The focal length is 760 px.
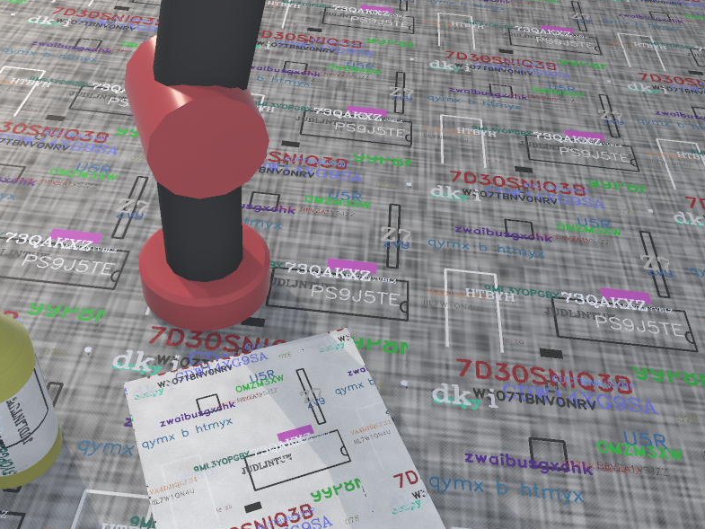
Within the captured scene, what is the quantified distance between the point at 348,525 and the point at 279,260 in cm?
25.4

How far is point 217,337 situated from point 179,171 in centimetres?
15.1

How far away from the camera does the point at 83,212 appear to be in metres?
0.651

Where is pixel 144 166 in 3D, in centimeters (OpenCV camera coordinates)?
(-19.1, -9.0, 70.1)

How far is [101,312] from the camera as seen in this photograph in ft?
1.887

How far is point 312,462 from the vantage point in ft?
1.521

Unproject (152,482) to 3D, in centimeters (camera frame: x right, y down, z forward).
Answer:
(-11.7, 12.7, 44.5)

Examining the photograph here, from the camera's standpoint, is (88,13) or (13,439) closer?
(13,439)

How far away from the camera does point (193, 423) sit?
476 mm

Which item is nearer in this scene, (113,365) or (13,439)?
(13,439)

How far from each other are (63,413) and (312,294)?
0.202 meters

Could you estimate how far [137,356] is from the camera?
1.804 feet

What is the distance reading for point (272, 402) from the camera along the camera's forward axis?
49.1 cm

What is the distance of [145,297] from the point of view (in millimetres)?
574

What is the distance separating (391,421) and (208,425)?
0.115 meters

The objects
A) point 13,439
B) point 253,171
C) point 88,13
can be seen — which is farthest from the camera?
point 88,13

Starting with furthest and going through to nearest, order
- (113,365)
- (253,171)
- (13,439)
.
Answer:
(113,365)
(253,171)
(13,439)

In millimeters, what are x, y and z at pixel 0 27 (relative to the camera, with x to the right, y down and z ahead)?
(-392, -264, 850)

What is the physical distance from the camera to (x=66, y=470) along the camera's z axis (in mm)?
483

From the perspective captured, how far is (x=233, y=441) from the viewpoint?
469 millimetres

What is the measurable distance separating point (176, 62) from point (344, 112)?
365mm

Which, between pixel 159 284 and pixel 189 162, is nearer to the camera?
pixel 189 162

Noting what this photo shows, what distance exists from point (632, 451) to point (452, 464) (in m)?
0.129
